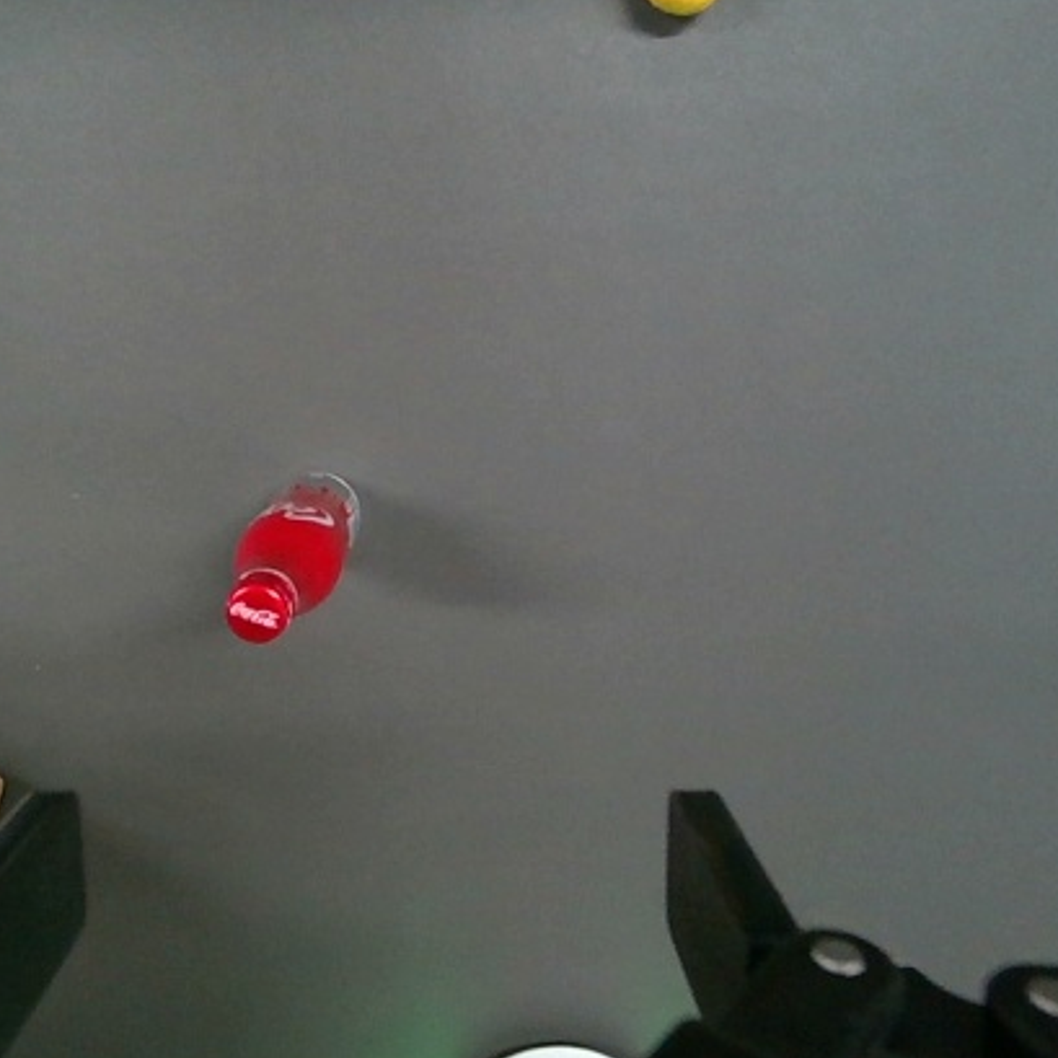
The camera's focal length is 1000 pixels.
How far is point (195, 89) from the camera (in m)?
0.57
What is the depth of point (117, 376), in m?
0.60
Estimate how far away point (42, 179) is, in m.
0.58
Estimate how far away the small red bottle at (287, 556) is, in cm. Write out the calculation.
True span ≈ 5.0 cm
Edge pixels: (243, 535), (336, 581)
Span in the image = √((336 - 243)² + (581 - 535)²) = 104 px
Depth = focal length × true span / span in the image = 1000 × 5.0 / 104 = 48.1 cm
